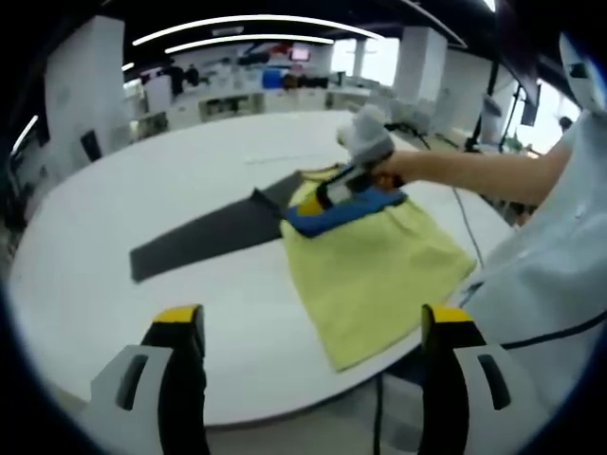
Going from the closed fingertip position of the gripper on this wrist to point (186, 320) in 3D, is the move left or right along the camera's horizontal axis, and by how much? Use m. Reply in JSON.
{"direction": "left", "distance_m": 0.056}

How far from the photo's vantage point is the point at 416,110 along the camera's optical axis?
9.093ft

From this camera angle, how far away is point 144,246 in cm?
30.2

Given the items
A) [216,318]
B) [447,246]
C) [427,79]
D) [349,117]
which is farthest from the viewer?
[427,79]

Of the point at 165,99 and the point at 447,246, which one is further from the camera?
the point at 165,99

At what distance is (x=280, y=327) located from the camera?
0.240 metres

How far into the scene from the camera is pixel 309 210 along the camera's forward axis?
0.321 m

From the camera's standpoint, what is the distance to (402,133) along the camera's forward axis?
3.377 metres

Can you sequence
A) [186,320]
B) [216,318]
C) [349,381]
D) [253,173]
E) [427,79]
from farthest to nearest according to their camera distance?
1. [427,79]
2. [253,173]
3. [216,318]
4. [349,381]
5. [186,320]

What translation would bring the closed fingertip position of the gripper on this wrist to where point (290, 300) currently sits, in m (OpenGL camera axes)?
(-0.027, -0.062, -0.147)

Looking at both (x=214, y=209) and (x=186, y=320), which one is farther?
(x=214, y=209)

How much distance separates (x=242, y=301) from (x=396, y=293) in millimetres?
236

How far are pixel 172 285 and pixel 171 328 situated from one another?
260 mm

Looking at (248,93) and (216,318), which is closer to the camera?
(216,318)

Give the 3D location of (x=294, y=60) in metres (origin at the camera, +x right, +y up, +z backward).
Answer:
(-0.418, 4.044, -3.826)

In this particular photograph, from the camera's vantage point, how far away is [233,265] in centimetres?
30.5

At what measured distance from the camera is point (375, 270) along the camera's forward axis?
0.315m

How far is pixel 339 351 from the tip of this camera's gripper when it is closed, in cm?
15.5

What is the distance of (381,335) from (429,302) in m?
0.104

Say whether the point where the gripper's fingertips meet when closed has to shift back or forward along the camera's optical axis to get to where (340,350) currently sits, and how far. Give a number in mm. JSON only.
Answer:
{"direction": "forward", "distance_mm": 96}

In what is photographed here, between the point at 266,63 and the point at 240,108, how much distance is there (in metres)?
1.662

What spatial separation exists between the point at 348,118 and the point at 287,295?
1075mm

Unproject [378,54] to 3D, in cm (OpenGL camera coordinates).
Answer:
(177.8, 439.8, -369.1)

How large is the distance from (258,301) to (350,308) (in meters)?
0.132

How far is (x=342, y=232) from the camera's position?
0.374 metres

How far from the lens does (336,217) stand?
40.3 cm

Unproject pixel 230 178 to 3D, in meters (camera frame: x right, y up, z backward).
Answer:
(-0.210, 0.113, -0.489)
